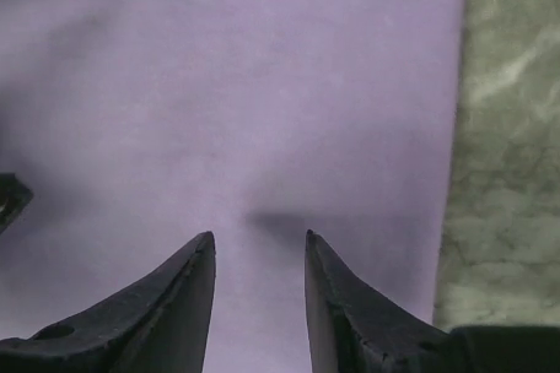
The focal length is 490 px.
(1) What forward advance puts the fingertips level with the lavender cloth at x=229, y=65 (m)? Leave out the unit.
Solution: 0.052
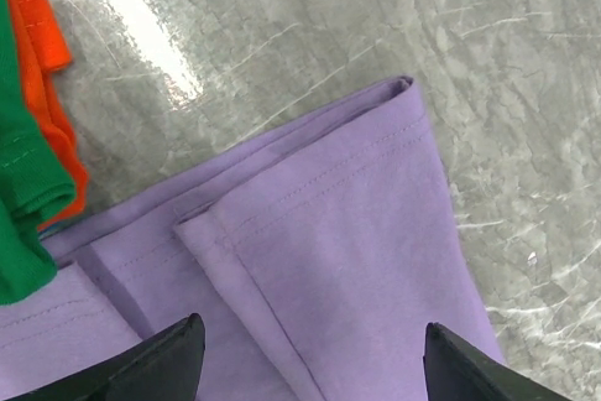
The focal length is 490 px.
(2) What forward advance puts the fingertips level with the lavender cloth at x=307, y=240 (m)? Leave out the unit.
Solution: 0.059
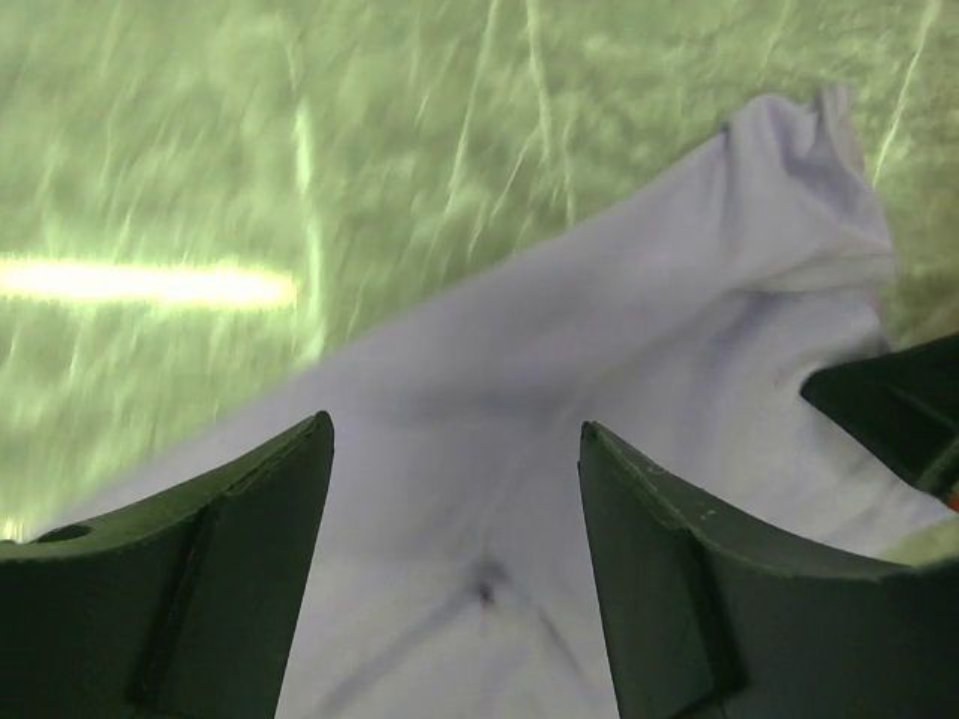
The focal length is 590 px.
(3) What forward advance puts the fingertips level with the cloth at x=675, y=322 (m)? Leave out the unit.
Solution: 0.103
